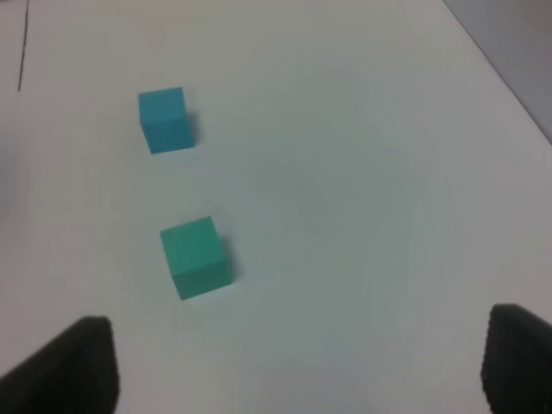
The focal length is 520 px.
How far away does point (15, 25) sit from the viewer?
0.585m

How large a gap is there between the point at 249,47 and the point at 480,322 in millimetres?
357

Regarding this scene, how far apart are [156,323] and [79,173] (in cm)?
16.3

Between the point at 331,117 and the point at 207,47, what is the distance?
0.165 meters

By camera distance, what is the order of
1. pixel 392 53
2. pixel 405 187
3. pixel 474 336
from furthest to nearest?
pixel 392 53
pixel 405 187
pixel 474 336

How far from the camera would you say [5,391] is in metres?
0.083

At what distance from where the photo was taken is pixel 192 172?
1.471 feet

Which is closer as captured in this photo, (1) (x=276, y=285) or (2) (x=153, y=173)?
(1) (x=276, y=285)

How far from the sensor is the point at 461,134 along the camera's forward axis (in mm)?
472

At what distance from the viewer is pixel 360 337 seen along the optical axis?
35.4cm

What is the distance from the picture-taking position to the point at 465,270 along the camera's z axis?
0.386m

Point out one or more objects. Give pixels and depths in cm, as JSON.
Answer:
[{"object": "blue cube", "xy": [165, 119], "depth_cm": 43.2}]

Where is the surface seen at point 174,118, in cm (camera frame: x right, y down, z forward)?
(-8.5, -7.3, 43.3)

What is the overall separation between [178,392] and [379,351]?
0.132 meters

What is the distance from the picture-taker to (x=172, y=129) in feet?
1.449

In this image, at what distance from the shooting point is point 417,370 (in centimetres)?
34.0

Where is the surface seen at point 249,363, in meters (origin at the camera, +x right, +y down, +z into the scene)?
(-0.018, 0.102, 0.344)

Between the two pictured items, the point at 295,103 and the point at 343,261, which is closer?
the point at 343,261
